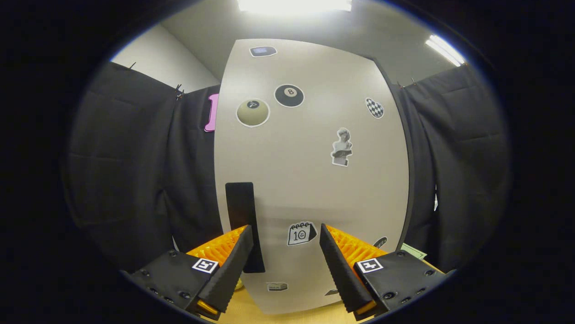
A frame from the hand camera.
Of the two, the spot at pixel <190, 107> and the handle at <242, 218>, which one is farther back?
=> The spot at pixel <190, 107> is further.
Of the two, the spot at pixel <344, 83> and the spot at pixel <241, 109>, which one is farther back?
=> The spot at pixel <344, 83> is further.
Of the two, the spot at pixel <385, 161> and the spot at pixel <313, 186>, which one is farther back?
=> The spot at pixel <385, 161> is further.
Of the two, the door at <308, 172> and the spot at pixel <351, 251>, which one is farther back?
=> The door at <308, 172> is further.
